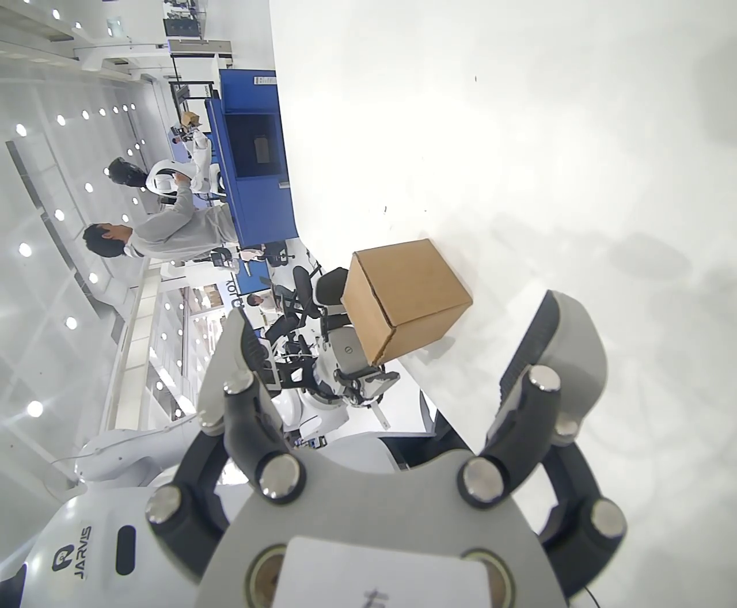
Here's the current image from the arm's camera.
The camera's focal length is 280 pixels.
Figure out whether point x=162, y=353 or point x=297, y=83 is nearer the camera.
a) point x=297, y=83
b) point x=162, y=353

a

How do point x=163, y=291 and point x=123, y=543 compare, which is closer to the camera?
a) point x=123, y=543
b) point x=163, y=291

a

Compute the depth of point x=630, y=321 in camera coordinates.
a) 265 mm
b) 148 mm
c) 83 mm
d) 474 mm

b

Tell which is farther away: point x=309, y=170 or point x=101, y=315.
a) point x=309, y=170
b) point x=101, y=315

b

Can you measure point x=309, y=170 to point x=163, y=291?
a) 10255 mm
b) 3669 mm
c) 2195 mm
d) 6134 mm

d

